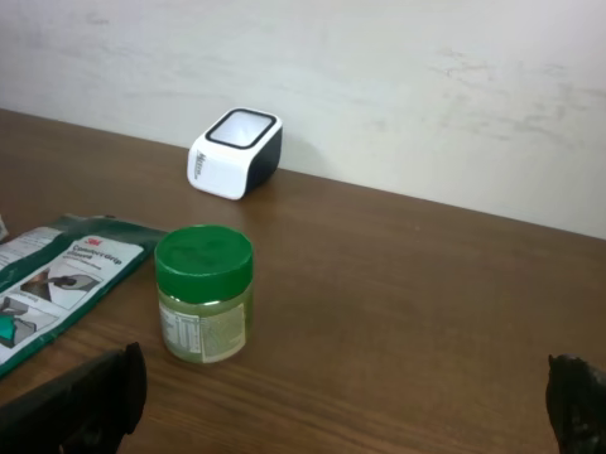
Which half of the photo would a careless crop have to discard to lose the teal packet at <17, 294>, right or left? Left
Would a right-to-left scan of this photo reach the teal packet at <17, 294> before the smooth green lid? No
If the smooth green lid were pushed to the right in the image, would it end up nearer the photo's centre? Yes
